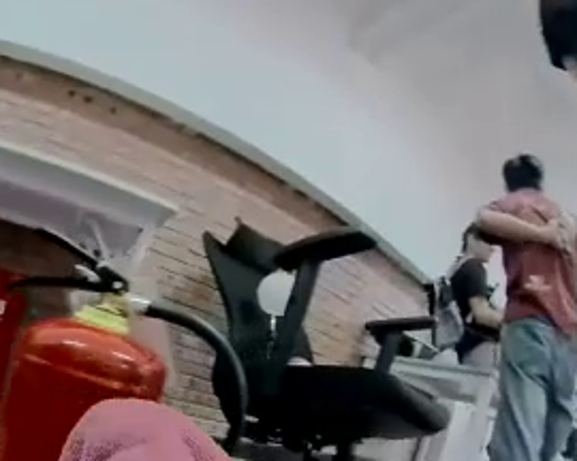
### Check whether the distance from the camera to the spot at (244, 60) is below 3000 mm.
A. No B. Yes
B

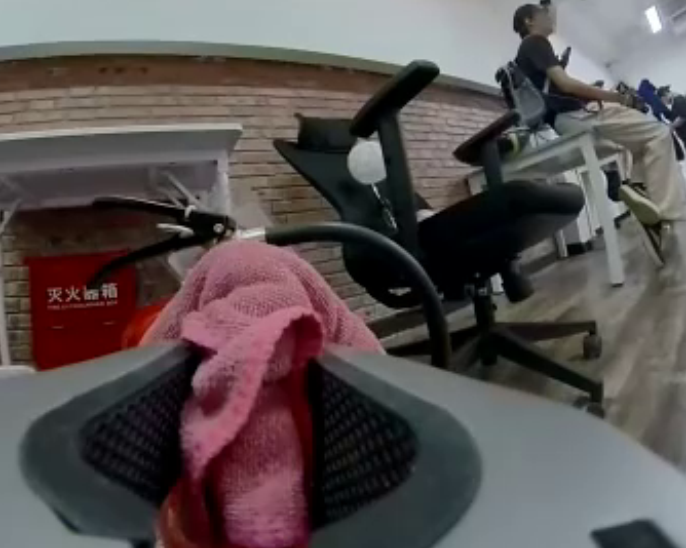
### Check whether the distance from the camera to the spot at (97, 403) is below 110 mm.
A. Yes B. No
A

